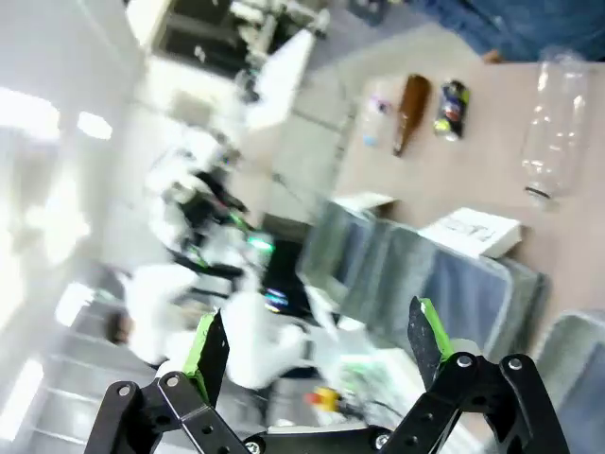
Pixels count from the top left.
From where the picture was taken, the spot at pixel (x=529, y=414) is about 7 cm away.
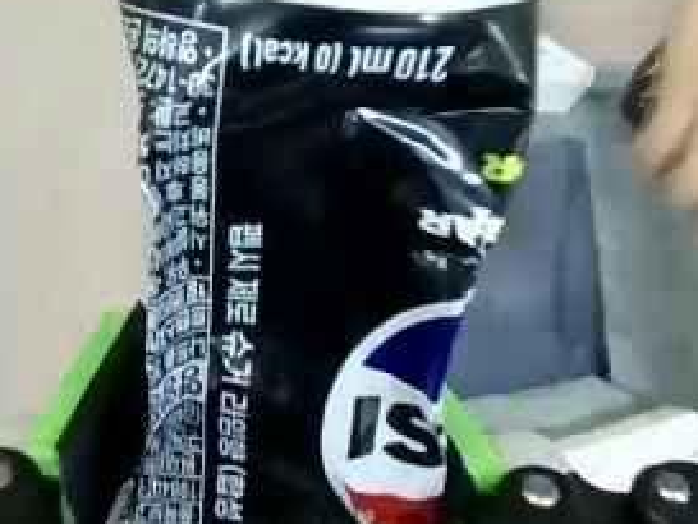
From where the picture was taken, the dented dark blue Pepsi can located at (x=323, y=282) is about 11 cm away.
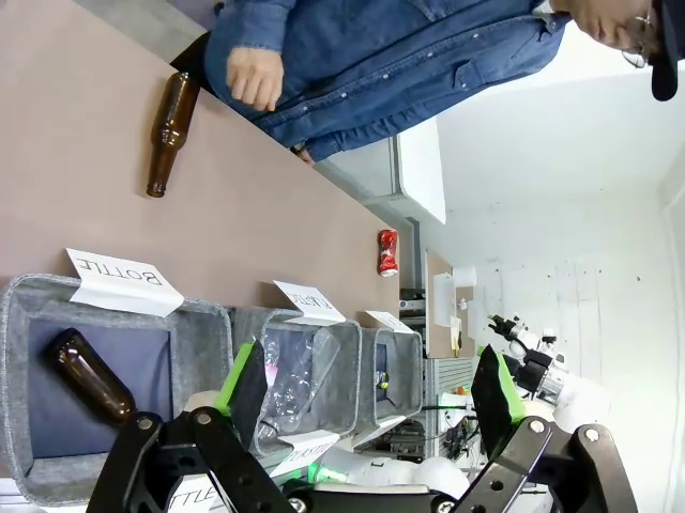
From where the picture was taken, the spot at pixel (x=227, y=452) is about 9 cm away.
